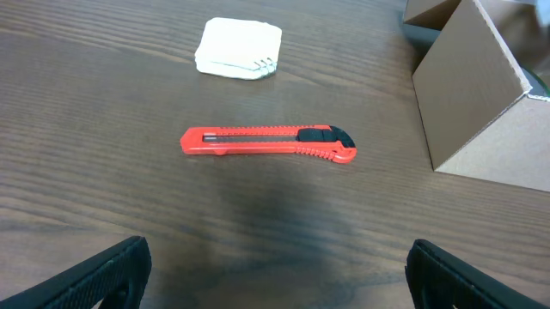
Q1. How far does the hand have to reach forward to get level with the red utility knife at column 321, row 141 in centimeters? Digits only.
A1. 15.1

Q2. How far sideways must you move the gripper to be aligned with the red utility knife in centimeters? Digits only. Use signs: + is right.
A2. 3.8

